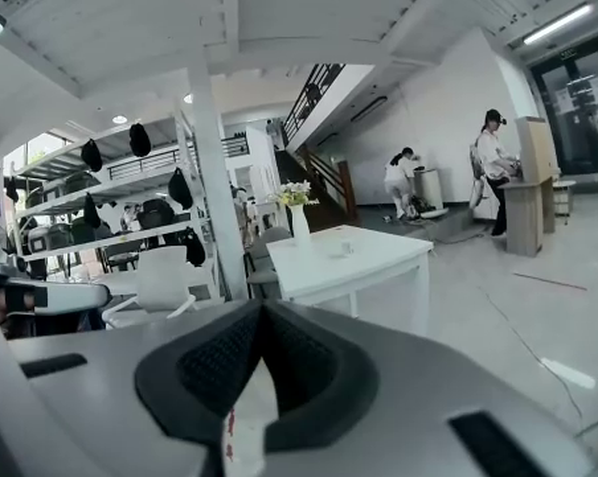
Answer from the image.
Is the spot at 152,177 out past 1.8 meters from the camera? No.
Work out how far the spot at 208,81 is from the camera's viewpoint. Round it. Roughly 1.43 meters.
Estimate, in the real 3D scene, the distance from the spot at 417,73 to the spot at 208,81. Round it. Roughly 3.55 meters.
Does the camera see the spot at 89,196 from a shorter distance than the spot at 417,73? Yes.
Estimate the distance between the camera and the spot at 425,251. Round it. Roughly 0.73 meters.
Work out how far the spot at 412,262 is from the camera's viewpoint. Round it. Roughly 0.73 meters.
